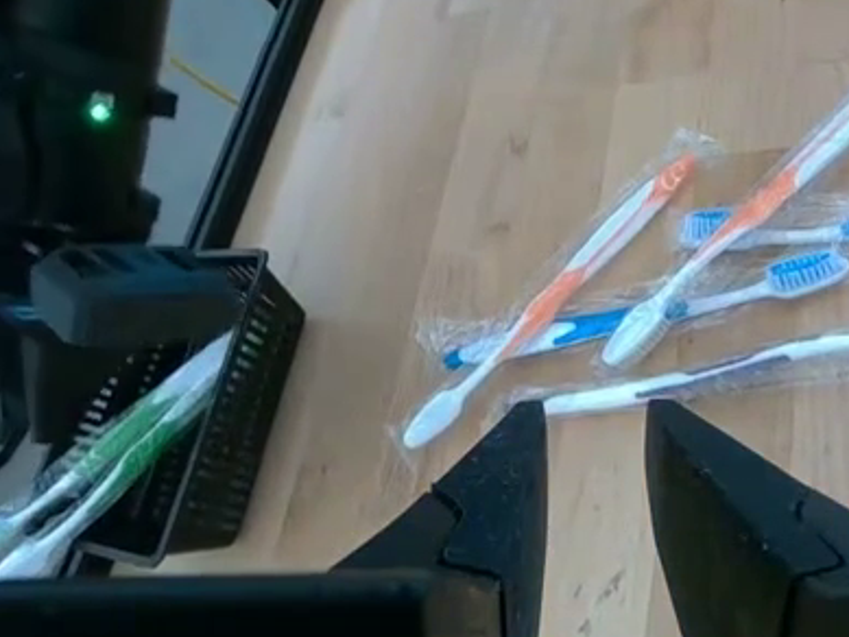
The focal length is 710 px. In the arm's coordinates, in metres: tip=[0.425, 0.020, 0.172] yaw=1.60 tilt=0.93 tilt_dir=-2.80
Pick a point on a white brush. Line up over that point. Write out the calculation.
White brush: at (764, 363)
Going straight down, the gripper lands at: (747, 581)
Offset right in the picture ~ 0.019 m
Offset up in the picture ~ 0.079 m
Picture right, in the arm's axes = (cos(yaw), sin(yaw)) = (cos(1.60), sin(1.60)) = (-0.029, 1.000)
Picture up, in the arm's axes = (-sin(yaw), cos(yaw)) = (-1.000, -0.029)
Move = offset right * picture right + offset up * picture up = 0.019 * (-0.029, 1.000) + 0.079 * (-1.000, -0.029) = (-0.080, 0.017) m
New position = tip + move = (0.425, 0.020) + (-0.080, 0.017) = (0.345, 0.037) m
Distance to move = sqrt((-0.080)**2 + 0.017**2) = 0.082 m
Lined up before moving (within 0.02 m)? 0.082 >= 0.02, so no
